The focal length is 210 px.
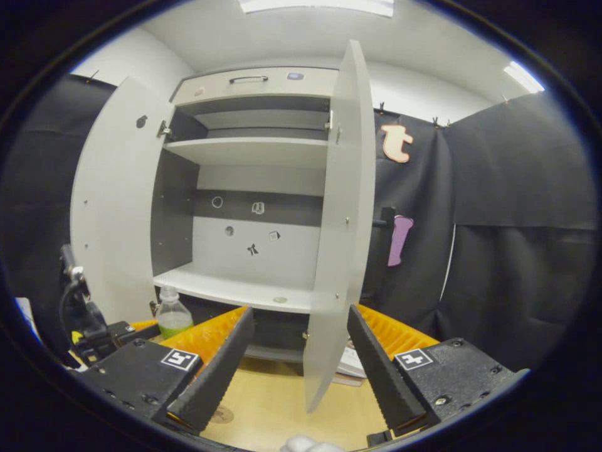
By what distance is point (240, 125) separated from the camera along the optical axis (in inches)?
25.70

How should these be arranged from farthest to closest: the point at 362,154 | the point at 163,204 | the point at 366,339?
the point at 163,204 > the point at 362,154 > the point at 366,339

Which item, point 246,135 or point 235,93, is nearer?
point 235,93

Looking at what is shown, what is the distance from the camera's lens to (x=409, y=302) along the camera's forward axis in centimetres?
96.1

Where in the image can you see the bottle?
(174, 314)

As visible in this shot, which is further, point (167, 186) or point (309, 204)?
point (309, 204)

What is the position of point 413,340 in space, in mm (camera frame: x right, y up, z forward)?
(62, -70, 80)

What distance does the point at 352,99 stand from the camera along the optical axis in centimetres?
20.9

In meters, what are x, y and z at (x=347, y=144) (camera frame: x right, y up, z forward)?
(0.062, 0.124, 0.244)

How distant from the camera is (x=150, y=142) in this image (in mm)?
370

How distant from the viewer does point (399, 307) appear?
3.179 ft

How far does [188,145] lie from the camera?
0.46m

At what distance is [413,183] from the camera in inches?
36.36

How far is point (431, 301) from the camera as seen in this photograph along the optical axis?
940mm

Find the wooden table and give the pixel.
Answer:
(271, 395)

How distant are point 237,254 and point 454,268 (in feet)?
3.71

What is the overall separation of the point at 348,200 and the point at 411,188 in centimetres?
89.6

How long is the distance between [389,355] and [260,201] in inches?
27.89

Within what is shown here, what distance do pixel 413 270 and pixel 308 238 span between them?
25.89 inches

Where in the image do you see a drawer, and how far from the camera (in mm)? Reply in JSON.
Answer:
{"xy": [249, 81], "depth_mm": 418}
